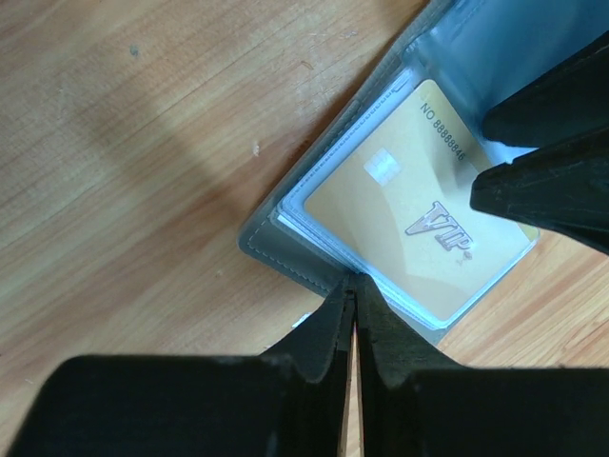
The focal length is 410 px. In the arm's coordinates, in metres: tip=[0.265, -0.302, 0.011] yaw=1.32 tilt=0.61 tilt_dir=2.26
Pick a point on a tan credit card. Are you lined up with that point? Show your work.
Tan credit card: pixel (387, 202)
Spot straight below the gripper: (349, 275)
Offset right in the image ≈ 0.009 m
Offset up in the image ≈ 0.031 m
Image right, in the arm's axes = (cos(yaw), sin(yaw)) = (cos(1.32), sin(1.32)) = (0.248, 0.969)
Image up, in the arm's axes = (-sin(yaw), cos(yaw)) = (-0.969, 0.248)
Move = offset right × image right + offset up × image up = 0.009 × (0.248, 0.969) + 0.031 × (-0.969, 0.248) = (-0.028, 0.016) m
Goal = tip + move = (0.265, -0.302) + (-0.028, 0.016) = (0.237, -0.286) m
Length of the move = √((-0.028)² + 0.016²) = 0.032 m
Lined up (within 0.02 m)? 0.032 ≥ 0.02, so no
